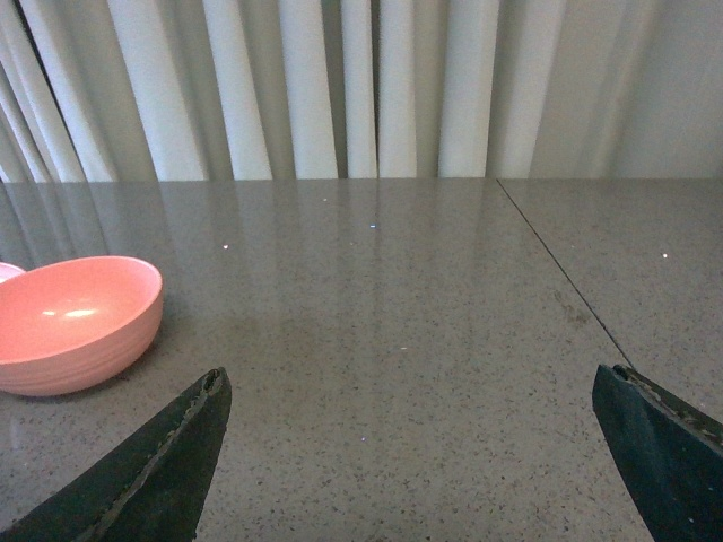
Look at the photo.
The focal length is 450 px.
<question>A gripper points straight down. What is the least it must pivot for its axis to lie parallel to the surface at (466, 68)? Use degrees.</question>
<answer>1</answer>
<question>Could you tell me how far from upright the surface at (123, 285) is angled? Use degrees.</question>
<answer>21</answer>
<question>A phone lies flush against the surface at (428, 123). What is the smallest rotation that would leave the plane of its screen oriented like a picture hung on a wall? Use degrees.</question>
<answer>3</answer>
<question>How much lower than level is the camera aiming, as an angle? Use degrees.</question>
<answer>30</answer>
